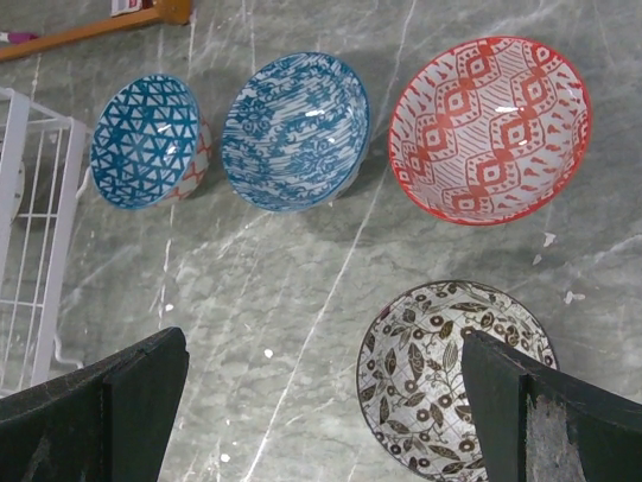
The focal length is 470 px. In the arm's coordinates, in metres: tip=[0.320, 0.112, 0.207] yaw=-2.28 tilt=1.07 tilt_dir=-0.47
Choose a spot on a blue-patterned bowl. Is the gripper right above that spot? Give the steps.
Blue-patterned bowl: at (299, 121)
Spot straight below the gripper: (441, 342)
Gap right in the picture ~ -0.108 m
Gap up in the picture ~ 0.177 m
Picture right, in the arm's axes = (cos(yaw), sin(yaw)) = (cos(-2.28), sin(-2.28)) = (-0.651, -0.759)
Picture up, in the arm's axes = (-sin(yaw), cos(yaw)) = (0.759, -0.651)
Move = gap right * picture right + gap up * picture up = -0.108 * (-0.651, -0.759) + 0.177 * (0.759, -0.651) = (0.205, -0.033) m
Target = tip + move = (0.320, 0.112) + (0.205, -0.033) = (0.525, 0.079) m
Distance to move = sqrt(0.205**2 + (-0.033)**2) = 0.208 m
Lined up (within 0.02 m)? 0.208 >= 0.02, so no
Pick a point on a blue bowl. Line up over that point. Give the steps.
Blue bowl: at (144, 147)
Spot straight below the gripper: (441, 342)
Gap right in the picture ~ -0.268 m
Gap up in the picture ~ 0.179 m
Picture right, in the arm's axes = (cos(yaw), sin(yaw)) = (cos(-2.28), sin(-2.28)) = (-0.651, -0.759)
Picture up, in the arm's axes = (-sin(yaw), cos(yaw)) = (0.759, -0.651)
Move = gap right * picture right + gap up * picture up = -0.268 * (-0.651, -0.759) + 0.179 * (0.759, -0.651) = (0.310, 0.087) m
Target = tip + move = (0.320, 0.112) + (0.310, 0.087) = (0.630, 0.199) m
Distance to move = sqrt(0.310**2 + 0.087**2) = 0.322 m
Lined up before the move (within 0.02 m)? 0.322 >= 0.02, so no
